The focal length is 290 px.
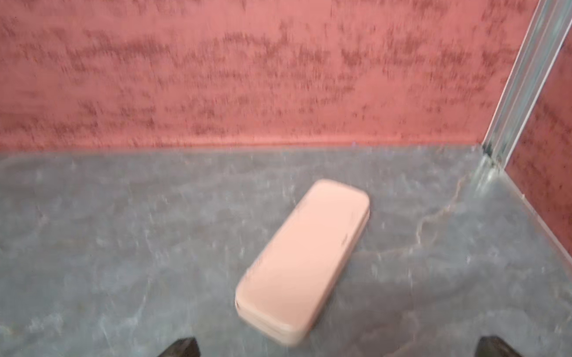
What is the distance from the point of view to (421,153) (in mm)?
412

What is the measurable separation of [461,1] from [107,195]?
19.41 inches

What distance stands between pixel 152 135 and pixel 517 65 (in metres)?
0.549

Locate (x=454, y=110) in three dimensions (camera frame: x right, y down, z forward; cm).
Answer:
(26.7, -10.0, 43.0)

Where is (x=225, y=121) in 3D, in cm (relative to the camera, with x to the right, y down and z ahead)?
(-8.7, -8.0, 47.4)

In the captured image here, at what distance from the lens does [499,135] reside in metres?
0.415

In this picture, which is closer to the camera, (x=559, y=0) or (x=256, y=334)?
(x=256, y=334)

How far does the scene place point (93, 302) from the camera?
11.39 inches

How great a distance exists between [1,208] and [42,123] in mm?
151

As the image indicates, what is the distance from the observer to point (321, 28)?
38.2 cm

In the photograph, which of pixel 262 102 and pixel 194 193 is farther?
pixel 262 102

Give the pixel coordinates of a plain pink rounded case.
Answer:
(304, 259)

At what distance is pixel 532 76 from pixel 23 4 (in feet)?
2.103

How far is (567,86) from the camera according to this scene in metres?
0.322

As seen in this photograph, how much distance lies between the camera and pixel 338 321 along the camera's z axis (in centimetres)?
24.8

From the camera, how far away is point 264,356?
0.774ft

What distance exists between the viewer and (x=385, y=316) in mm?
246

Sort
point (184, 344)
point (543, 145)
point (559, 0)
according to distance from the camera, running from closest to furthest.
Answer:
point (184, 344)
point (559, 0)
point (543, 145)
